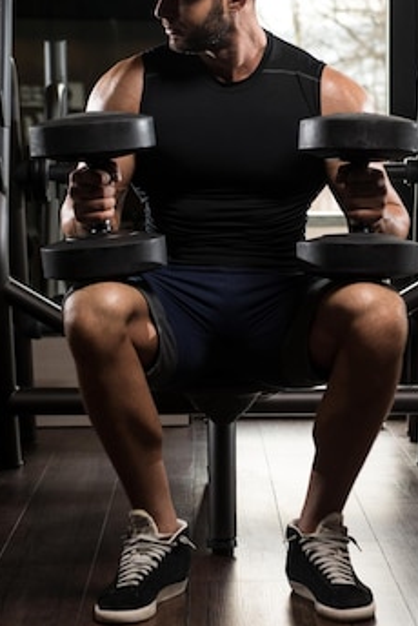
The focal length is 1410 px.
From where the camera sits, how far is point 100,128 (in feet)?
6.87

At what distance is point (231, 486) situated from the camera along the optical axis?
2.59 metres

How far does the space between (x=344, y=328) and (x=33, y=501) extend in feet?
3.50

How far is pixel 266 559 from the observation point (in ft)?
8.39

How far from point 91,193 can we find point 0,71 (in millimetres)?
1032

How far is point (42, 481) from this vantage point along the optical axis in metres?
3.22

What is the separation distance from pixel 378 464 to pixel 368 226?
1281 mm

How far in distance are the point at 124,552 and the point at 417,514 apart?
32.1 inches

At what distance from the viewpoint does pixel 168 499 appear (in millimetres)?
2339

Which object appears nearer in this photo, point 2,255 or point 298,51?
point 298,51

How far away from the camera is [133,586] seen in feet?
7.32

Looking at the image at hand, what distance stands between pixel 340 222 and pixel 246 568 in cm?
190

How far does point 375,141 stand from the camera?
2.11 metres

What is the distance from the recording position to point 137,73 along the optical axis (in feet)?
8.07

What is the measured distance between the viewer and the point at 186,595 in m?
2.33

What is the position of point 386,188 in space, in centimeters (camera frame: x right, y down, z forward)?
(28, -20, 226)

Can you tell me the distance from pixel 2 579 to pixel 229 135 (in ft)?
2.80

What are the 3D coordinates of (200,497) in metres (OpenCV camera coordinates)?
(-0.02, 0.40, 3.06)

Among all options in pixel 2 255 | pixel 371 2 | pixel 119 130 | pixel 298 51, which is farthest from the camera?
pixel 371 2

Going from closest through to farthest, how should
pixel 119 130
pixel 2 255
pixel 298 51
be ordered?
1. pixel 119 130
2. pixel 298 51
3. pixel 2 255

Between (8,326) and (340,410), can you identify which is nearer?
(340,410)

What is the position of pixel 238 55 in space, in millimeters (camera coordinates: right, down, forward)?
(51, -442, 2419)

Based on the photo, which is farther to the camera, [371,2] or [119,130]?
[371,2]
